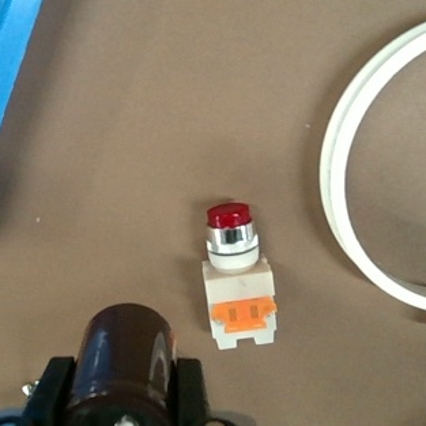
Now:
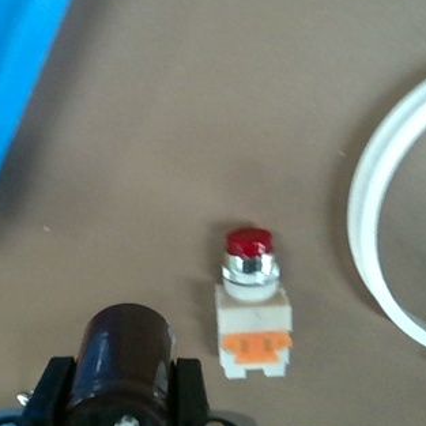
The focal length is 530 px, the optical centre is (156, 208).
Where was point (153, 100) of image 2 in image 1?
[128, 89]
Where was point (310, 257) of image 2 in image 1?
[289, 228]
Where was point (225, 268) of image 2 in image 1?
[208, 242]
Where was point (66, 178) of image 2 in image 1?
[52, 170]
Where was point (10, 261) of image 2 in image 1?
[5, 254]
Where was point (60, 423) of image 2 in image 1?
on the gripper
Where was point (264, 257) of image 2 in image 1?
[244, 227]
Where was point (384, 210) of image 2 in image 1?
[353, 176]
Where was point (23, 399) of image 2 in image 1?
[28, 391]
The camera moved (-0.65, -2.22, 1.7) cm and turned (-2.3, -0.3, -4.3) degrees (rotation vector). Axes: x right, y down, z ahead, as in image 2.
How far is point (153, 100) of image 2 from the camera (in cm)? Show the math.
Match in image 1: (128, 89)
Lens distortion: small
Without the rotation = (128, 89) rotated by (2.3, 0.3, 4.3) degrees = (140, 65)
Parallax in y = 65 - 100 = -35 px
Pixels from centre = 65 - 208 = -143 px
Depth = (focal length · move down - pixels from centre · move ahead) / parallax = (530 · (-2.22) - (-143) · 1.7) / (-35) = (-1176.6 - (-243.1)) / (-35) = -933.5 / (-35) = 26.7 cm
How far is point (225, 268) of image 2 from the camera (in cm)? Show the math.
Match in image 1: (208, 242)
Lens distortion: small
Without the rotation = (208, 242) rotated by (2.3, 0.3, 4.3) degrees = (209, 225)
Parallax in y = 225 - 268 = -43 px
Pixels from centre = 225 - 208 = 17 px
Depth = (focal length · move down - pixels from centre · move ahead) / parallax = (530 · (-2.22) - 17 · 1.7) / (-43) = (-1176.6 - 28.9) / (-43) = -1205.5 / (-43) = 28.0 cm
